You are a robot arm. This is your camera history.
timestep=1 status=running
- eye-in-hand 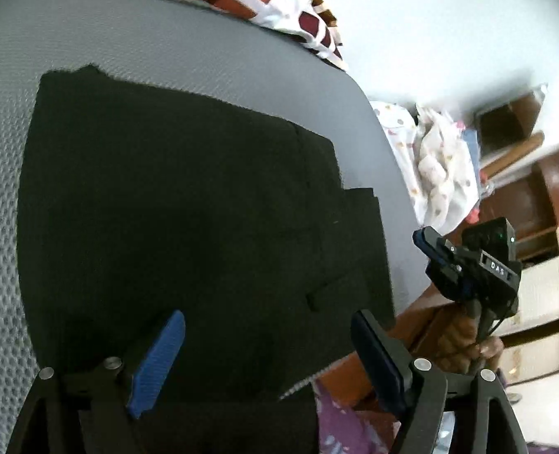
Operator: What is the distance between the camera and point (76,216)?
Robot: 0.096 metres.
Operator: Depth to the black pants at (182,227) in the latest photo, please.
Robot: 0.136 metres.
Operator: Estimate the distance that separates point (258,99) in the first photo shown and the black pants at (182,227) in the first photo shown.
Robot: 0.202 metres.
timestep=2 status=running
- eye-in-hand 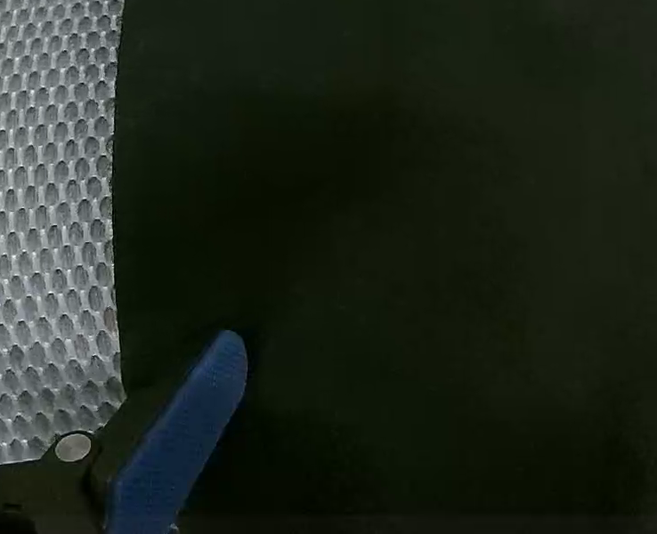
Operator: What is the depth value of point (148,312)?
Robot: 0.121 metres.
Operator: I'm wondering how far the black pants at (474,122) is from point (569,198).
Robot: 0.038 metres.
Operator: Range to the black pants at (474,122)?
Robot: 0.145 metres.
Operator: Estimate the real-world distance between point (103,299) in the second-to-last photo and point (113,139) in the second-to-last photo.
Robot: 0.089 metres.
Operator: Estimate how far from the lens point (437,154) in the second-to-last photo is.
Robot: 0.840 metres.
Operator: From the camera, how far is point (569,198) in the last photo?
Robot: 0.150 metres.
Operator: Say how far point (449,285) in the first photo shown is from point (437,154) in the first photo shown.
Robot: 0.805 metres.
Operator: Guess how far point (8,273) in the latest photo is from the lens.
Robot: 0.122 metres.
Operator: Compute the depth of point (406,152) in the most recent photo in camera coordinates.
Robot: 0.139 metres.
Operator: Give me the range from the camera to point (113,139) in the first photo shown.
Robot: 0.117 metres.
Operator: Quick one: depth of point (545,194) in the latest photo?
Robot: 0.148 metres.
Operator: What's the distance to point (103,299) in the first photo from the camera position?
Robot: 0.097 metres.
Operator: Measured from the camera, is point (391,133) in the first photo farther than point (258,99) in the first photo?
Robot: Yes.
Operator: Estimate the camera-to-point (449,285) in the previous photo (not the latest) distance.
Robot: 0.257 metres.
